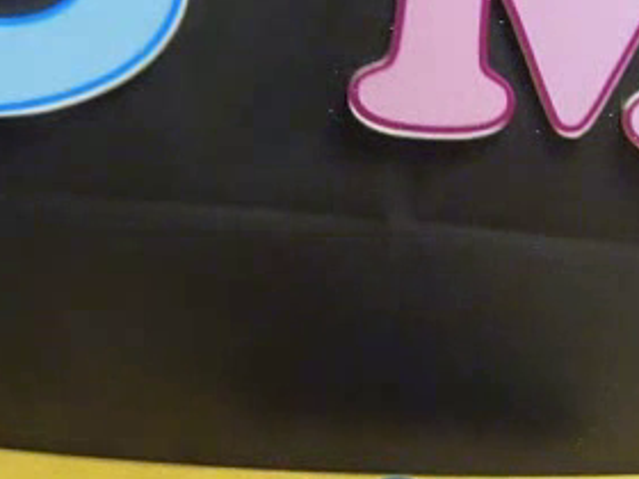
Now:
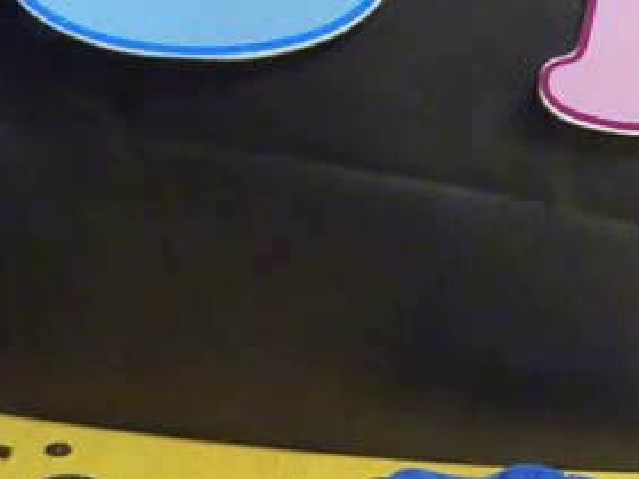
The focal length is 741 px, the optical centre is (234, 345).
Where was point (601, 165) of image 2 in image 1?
[439, 172]
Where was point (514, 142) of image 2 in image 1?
[339, 159]
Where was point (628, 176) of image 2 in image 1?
[473, 181]
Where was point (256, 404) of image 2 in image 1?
[130, 425]
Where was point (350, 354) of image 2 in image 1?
[206, 376]
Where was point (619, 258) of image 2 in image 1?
[474, 266]
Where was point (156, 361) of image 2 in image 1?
[31, 389]
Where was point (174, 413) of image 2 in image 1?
[59, 435]
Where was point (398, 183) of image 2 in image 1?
[220, 211]
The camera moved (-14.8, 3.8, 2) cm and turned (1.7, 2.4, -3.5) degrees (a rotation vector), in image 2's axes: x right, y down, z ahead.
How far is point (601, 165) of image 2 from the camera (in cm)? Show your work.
In image 1: (439, 172)
Lens distortion: too large to triangulate
Depth by eye: about 50.7 cm
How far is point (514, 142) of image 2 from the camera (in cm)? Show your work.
In image 1: (339, 159)
Lens distortion: too large to triangulate
Depth by eye: about 50.5 cm
